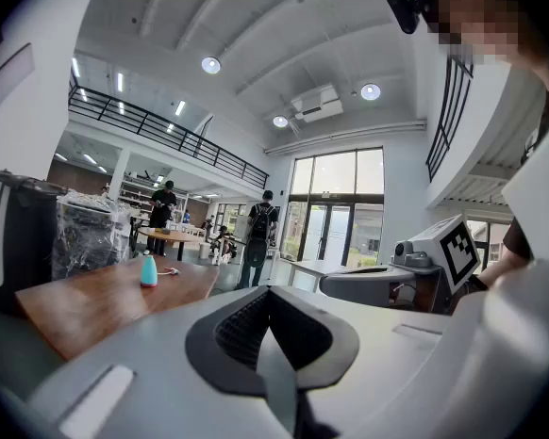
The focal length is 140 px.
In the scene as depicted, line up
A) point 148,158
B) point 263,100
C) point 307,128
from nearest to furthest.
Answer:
1. point 148,158
2. point 263,100
3. point 307,128

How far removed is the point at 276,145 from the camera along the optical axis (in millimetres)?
5780

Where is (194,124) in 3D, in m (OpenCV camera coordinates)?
(-2.864, -3.444, 4.132)

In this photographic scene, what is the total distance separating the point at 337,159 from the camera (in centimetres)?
457.9

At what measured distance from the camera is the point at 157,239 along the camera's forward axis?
5.748 ft

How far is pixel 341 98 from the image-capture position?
3262 mm

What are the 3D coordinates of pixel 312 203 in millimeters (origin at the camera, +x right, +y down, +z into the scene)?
(1368, -556, 4998)

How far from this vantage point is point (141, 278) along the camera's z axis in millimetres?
480

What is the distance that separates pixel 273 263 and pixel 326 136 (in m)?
4.273

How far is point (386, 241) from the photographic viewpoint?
10.354ft

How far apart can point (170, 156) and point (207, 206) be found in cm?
301.7

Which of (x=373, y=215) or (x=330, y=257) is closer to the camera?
(x=373, y=215)

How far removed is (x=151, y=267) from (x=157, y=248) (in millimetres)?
1706

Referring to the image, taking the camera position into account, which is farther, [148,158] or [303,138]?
[303,138]

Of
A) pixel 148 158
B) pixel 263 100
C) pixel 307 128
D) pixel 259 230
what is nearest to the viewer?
pixel 259 230

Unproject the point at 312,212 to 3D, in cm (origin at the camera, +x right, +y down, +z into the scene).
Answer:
(135.8, -25.0, 497.6)

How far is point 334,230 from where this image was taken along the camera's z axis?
439.9 cm

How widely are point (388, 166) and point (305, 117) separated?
2.998 metres

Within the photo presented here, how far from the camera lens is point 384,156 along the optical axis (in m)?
3.348

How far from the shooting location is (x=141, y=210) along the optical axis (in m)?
3.126

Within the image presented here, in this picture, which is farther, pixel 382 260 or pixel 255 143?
pixel 255 143

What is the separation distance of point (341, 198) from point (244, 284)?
12.398 feet

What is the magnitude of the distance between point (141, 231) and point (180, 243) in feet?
2.060
